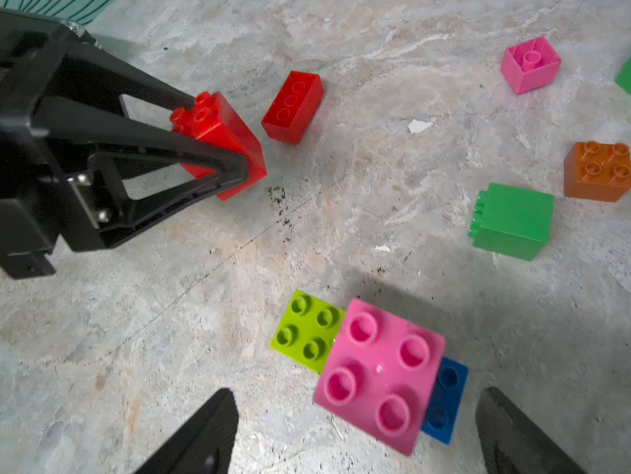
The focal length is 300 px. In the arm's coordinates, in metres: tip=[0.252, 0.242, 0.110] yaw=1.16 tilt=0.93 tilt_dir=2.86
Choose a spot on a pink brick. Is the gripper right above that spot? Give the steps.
Pink brick: pixel (379, 376)
Spot straight below the gripper: (352, 405)
Offset right in the picture ≈ 0.010 m
Offset up in the picture ≈ 0.008 m
Picture right, in the arm's axes = (cos(yaw), sin(yaw)) = (cos(1.16), sin(1.16)) = (0.399, 0.917)
Picture up, in the arm's axes = (-sin(yaw), cos(yaw)) = (-0.917, 0.399)
Move = offset right * picture right + offset up * picture up = 0.010 * (0.399, 0.917) + 0.008 * (-0.917, 0.399) = (-0.003, 0.012) m
Goal = tip + move = (0.252, 0.242) + (-0.003, 0.012) = (0.249, 0.254) m
Distance to move = sqrt((-0.003)^2 + 0.012^2) = 0.012 m
Lined up (within 0.02 m)? 0.012 < 0.02, so yes
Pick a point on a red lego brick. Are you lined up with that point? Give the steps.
Red lego brick: pixel (293, 108)
Spot straight below the gripper: (352, 405)
Offset right in the picture ≈ -0.069 m
Offset up in the picture ≈ 0.223 m
Picture right, in the arm's axes = (cos(yaw), sin(yaw)) = (cos(1.16), sin(1.16)) = (0.399, 0.917)
Picture up, in the arm's axes = (-sin(yaw), cos(yaw)) = (-0.917, 0.399)
Move = offset right * picture right + offset up * picture up = -0.069 * (0.399, 0.917) + 0.223 * (-0.917, 0.399) = (-0.232, 0.026) m
Goal = tip + move = (0.252, 0.242) + (-0.232, 0.026) = (0.020, 0.268) m
Distance to move = sqrt((-0.232)^2 + 0.026^2) = 0.233 m
Lined up (within 0.02 m)? 0.233 >= 0.02, so no
